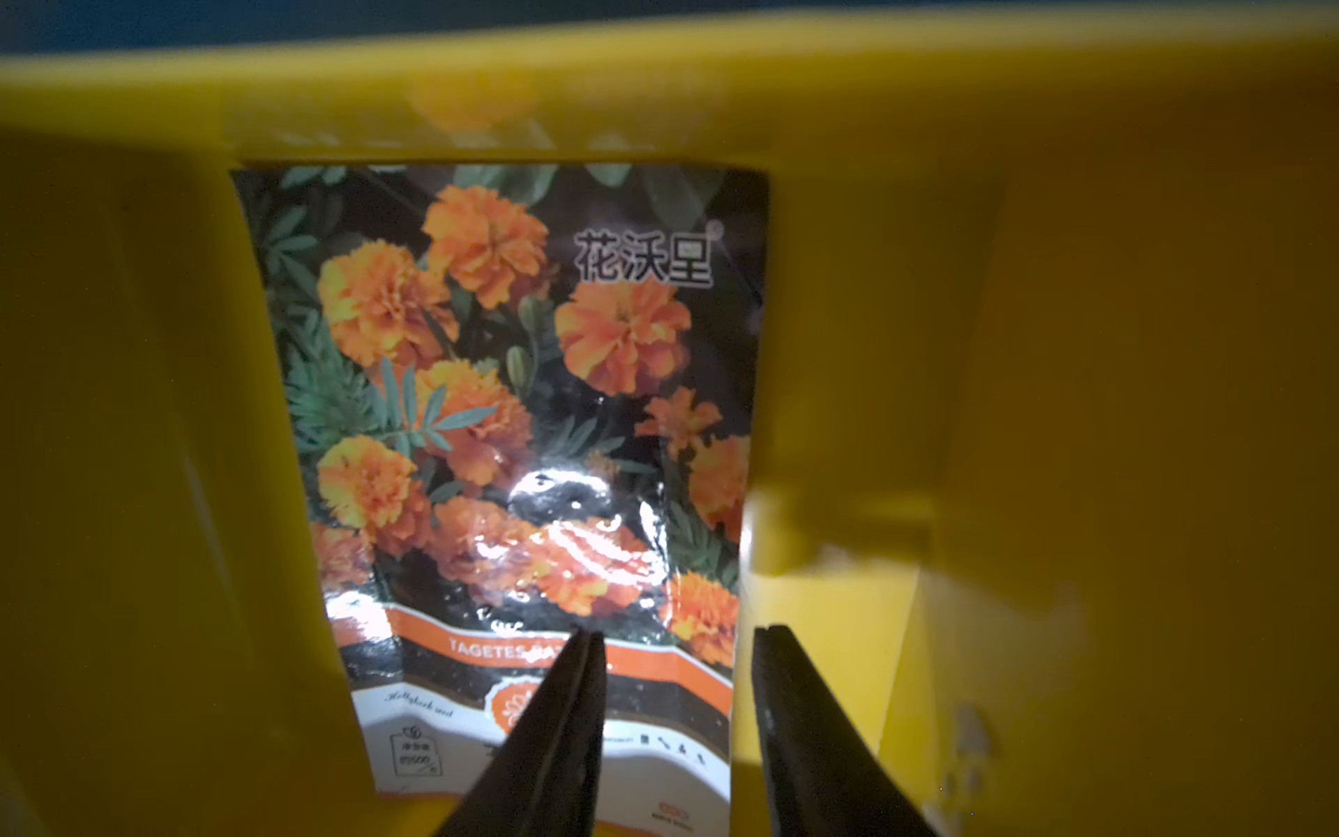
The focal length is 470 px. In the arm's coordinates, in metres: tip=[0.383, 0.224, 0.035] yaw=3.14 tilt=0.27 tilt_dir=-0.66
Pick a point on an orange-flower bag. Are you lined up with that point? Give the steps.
Orange-flower bag: at (513, 318)
Going straight down, the gripper lands at: (708, 597)
Gap right in the image ~ -0.043 m
Gap up in the image ~ 0.063 m
Image right, in the arm's axes = (cos(yaw), sin(yaw)) = (cos(3.14), sin(3.14)) = (-1.000, 0.002)
Image up, in the arm's axes = (-sin(yaw), cos(yaw)) = (-0.002, -1.000)
Move = gap right * image right + gap up * image up = -0.043 * (-1.000, 0.002) + 0.063 * (-0.002, -1.000) = (0.043, -0.063) m
Goal = tip + move = (0.383, 0.224) + (0.043, -0.063) = (0.426, 0.161) m
Length of the move = sqrt(0.043**2 + (-0.063)**2) = 0.076 m
Lined up (within 0.02 m)? 0.076 >= 0.02, so no
